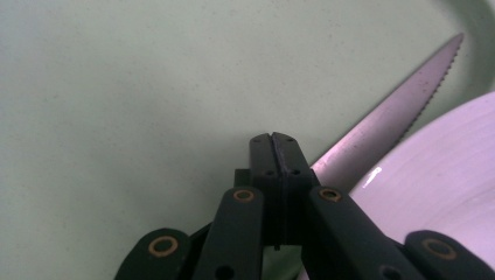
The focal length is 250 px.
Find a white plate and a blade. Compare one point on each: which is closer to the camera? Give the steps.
White plate: at (426, 189), depth ≈ 8.0 cm
Blade: at (341, 167), depth ≈ 11.0 cm
Depths: 8.0 < 11.0
Closer: white plate
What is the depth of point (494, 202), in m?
0.092
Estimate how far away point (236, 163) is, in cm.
11.2
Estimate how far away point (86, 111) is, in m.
0.116
